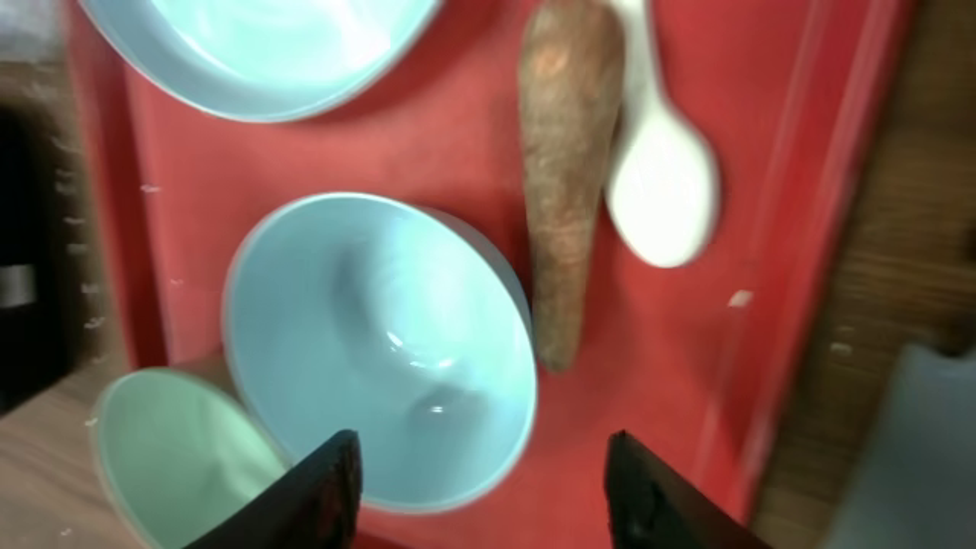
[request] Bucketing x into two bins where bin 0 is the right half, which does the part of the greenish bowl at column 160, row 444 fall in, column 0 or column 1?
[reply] column 1
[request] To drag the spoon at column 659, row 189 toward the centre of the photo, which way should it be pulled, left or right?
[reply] left
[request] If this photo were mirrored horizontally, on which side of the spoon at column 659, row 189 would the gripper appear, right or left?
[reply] right
